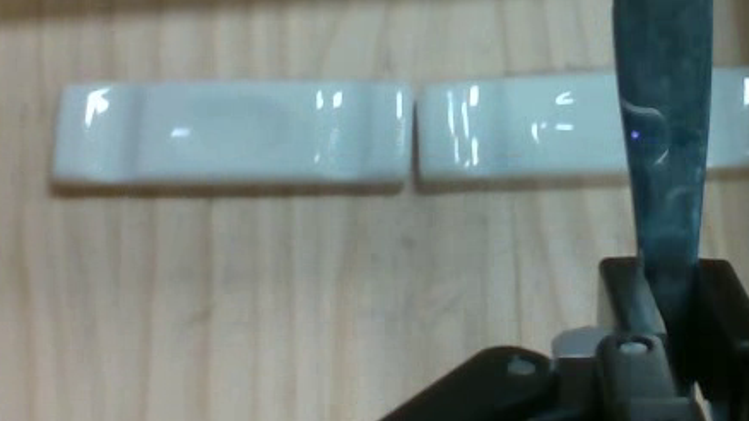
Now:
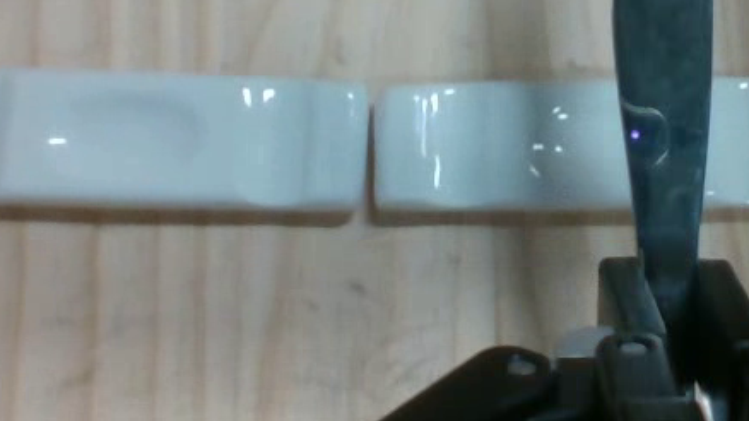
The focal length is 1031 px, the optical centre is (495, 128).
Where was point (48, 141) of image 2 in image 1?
[173, 135]
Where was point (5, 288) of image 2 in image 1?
[142, 249]
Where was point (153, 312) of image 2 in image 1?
[254, 263]
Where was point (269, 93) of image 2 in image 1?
[337, 93]
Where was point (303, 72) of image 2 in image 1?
[361, 78]
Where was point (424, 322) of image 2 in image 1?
[461, 266]
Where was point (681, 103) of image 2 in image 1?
moved
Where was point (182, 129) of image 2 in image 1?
[272, 123]
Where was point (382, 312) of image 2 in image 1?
[428, 259]
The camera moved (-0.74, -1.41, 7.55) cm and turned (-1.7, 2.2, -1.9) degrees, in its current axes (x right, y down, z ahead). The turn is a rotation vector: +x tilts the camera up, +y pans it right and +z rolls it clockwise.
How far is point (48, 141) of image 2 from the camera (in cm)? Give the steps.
Same point in image 1: (173, 135)
Lens distortion: small
With the camera's turn undone = (173, 135) rotated by (1.7, -2.2, 1.9) degrees = (129, 93)
Shift in x = 129 - 48 = 81 px
Pixels from centre = 129 - 495 = -366 px
Depth = (focal length · move right - pixels from centre · move ahead) / shift = (1031 · (-0.74) - (-366) · 7.55) / 81 = (-762.94 - (-2763.3)) / 81 = 2000.36 / 81 = 24.7 cm
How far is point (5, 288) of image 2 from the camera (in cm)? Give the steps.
Same point in image 1: (142, 249)
Lens distortion: small
With the camera's turn undone = (142, 249) rotated by (1.7, -2.2, 1.9) degrees = (95, 207)
Shift in x = 95 - 5 = 90 px
Pixels from centre = 95 - 495 = -400 px
Depth = (focal length · move right - pixels from centre · move ahead) / shift = (1031 · (-0.74) - (-400) · 7.55) / 90 = (-762.94 - (-3020)) / 90 = 2257.06 / 90 = 25.1 cm
